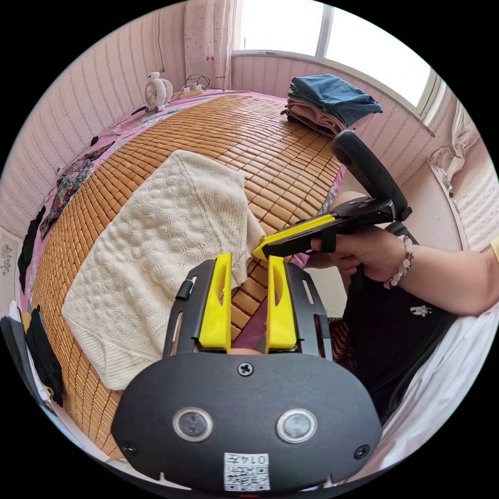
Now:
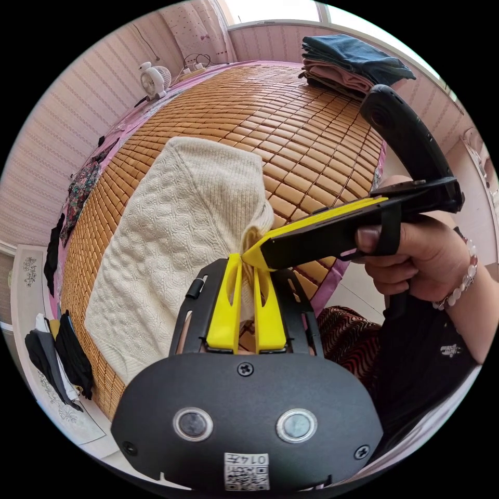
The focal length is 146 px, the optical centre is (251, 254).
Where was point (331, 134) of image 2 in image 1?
[298, 163]
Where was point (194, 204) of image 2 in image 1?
[192, 202]
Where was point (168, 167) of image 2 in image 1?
[173, 171]
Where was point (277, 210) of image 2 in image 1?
[254, 213]
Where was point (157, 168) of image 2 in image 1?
[163, 171]
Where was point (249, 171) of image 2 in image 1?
[235, 186]
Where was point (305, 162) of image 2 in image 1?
[275, 182]
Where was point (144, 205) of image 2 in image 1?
[149, 197]
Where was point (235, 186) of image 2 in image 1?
[227, 191]
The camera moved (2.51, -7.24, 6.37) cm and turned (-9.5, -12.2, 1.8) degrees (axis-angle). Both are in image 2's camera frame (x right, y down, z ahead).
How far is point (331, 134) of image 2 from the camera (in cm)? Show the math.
Match in image 1: (298, 163)
Lens distortion: too large to triangulate
Depth ≈ 23.5 cm
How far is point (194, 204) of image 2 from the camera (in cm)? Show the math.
Match in image 1: (192, 202)
Lens distortion: too large to triangulate
Depth ≈ 22.2 cm
